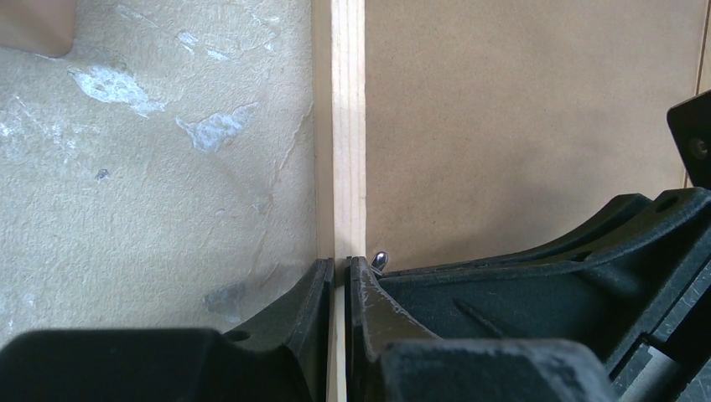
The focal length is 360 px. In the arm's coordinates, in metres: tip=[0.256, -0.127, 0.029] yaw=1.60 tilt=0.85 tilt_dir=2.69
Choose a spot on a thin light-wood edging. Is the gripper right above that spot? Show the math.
Thin light-wood edging: at (348, 126)
Going straight down, the gripper lands at: (324, 255)
Error right in the picture ≈ 0.002 m
Error up in the picture ≈ 0.056 m
Picture right, in the arm's axes = (cos(yaw), sin(yaw)) = (cos(1.60), sin(1.60)) = (-0.029, 1.000)
Picture up, in the arm's axes = (-sin(yaw), cos(yaw)) = (-1.000, -0.029)
Move = error right * picture right + error up * picture up = 0.002 * (-0.029, 1.000) + 0.056 * (-1.000, -0.029) = (-0.056, 0.000) m
New position = tip + move = (0.256, -0.127) + (-0.056, 0.000) = (0.200, -0.127) m
Length of the move = sqrt((-0.056)^2 + 0.000^2) = 0.056 m
Lined up (within 0.02 m)? 0.056 >= 0.02, so no
